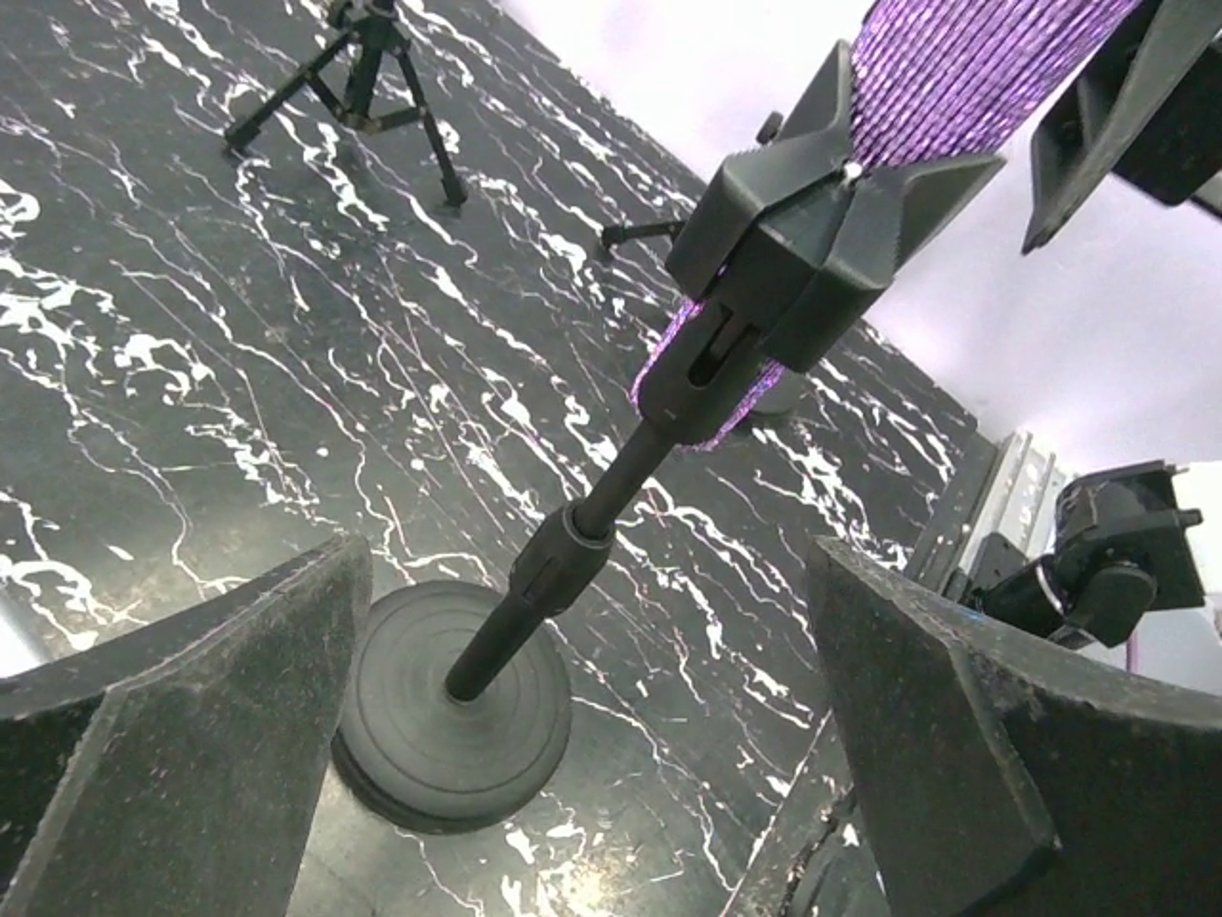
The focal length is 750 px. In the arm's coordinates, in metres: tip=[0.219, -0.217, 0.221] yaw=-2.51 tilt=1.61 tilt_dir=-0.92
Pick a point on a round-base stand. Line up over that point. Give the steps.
Round-base stand: at (443, 765)
Going straight down, the gripper lands at: (364, 835)
Offset right in the picture ≈ 0.022 m
Offset up in the picture ≈ 0.026 m
Picture right, in the arm's axes = (cos(yaw), sin(yaw)) = (cos(-2.51), sin(-2.51)) = (-0.807, -0.590)
Picture up, in the arm's axes = (-sin(yaw), cos(yaw)) = (0.590, -0.807)
Move = offset right * picture right + offset up * picture up = 0.022 * (-0.807, -0.590) + 0.026 * (0.590, -0.807) = (-0.002, -0.034) m
New position = tip + move = (0.219, -0.217) + (-0.002, -0.034) = (0.217, -0.251) m
Distance to move = sqrt((-0.002)^2 + (-0.034)^2) = 0.034 m
Lined up to begin with (within 0.02 m)? 0.034 >= 0.02, so no
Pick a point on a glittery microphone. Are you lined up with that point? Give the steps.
Glittery microphone: at (951, 75)
Going straight down, the gripper lands at: (364, 835)
Offset right in the picture ≈ 0.034 m
Offset up in the picture ≈ 0.065 m
Picture right, in the arm's axes = (cos(yaw), sin(yaw)) = (cos(-2.51), sin(-2.51)) = (-0.807, -0.590)
Picture up, in the arm's axes = (-sin(yaw), cos(yaw)) = (0.590, -0.807)
Move = offset right * picture right + offset up * picture up = 0.034 * (-0.807, -0.590) + 0.065 * (0.590, -0.807) = (0.011, -0.073) m
New position = tip + move = (0.219, -0.217) + (0.011, -0.073) = (0.230, -0.290) m
Distance to move = sqrt(0.011^2 + (-0.073)^2) = 0.074 m
Lined up (within 0.02 m)? 0.074 >= 0.02, so no
